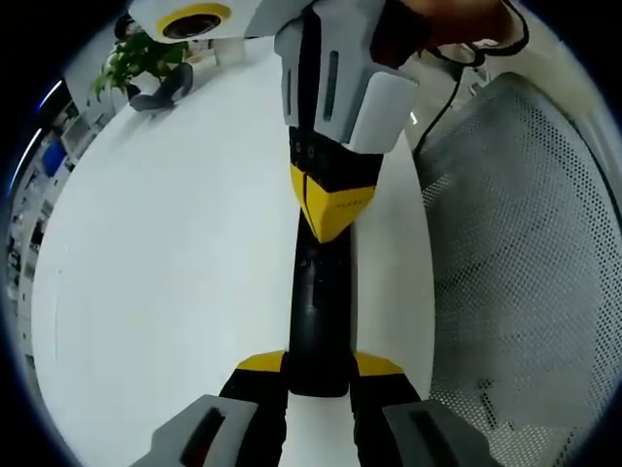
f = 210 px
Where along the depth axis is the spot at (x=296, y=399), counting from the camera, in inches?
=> Approx. 4 inches.
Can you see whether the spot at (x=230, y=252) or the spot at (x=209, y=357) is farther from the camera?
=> The spot at (x=230, y=252).
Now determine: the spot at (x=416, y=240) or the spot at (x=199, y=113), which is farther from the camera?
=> The spot at (x=199, y=113).
